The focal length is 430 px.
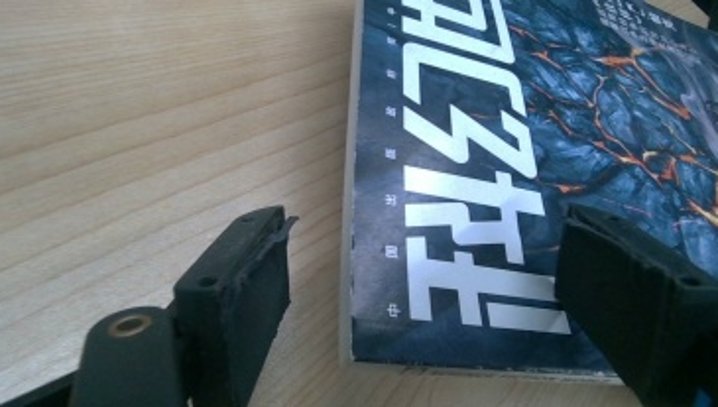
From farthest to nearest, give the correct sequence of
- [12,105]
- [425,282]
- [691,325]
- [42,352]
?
1. [12,105]
2. [42,352]
3. [425,282]
4. [691,325]

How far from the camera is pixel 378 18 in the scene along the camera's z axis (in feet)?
0.414

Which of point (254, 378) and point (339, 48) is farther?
point (339, 48)

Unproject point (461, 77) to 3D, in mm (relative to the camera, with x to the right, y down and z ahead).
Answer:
(30, -37, 124)

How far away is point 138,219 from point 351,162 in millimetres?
74

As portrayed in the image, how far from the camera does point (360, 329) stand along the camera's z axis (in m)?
0.074

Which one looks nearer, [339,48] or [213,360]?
[213,360]

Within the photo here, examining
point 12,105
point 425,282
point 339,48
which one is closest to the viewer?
point 425,282

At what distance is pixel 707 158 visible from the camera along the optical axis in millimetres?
159

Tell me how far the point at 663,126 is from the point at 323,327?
5.86 inches

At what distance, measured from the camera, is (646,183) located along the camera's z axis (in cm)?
13.1

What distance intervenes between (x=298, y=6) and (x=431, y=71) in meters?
0.106

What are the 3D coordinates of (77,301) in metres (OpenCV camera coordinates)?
(-0.073, 0.026, 0.114)

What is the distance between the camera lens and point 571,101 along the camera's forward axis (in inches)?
5.64

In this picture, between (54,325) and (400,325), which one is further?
(54,325)

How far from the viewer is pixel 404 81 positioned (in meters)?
0.112

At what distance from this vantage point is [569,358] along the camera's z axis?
82mm

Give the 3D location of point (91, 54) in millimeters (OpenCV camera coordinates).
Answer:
(-91, -51, 150)

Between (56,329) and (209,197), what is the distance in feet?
0.174

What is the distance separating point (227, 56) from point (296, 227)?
0.251ft

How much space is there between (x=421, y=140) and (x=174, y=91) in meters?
0.100

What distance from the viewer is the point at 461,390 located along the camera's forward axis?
136mm

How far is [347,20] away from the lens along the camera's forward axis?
0.205 metres
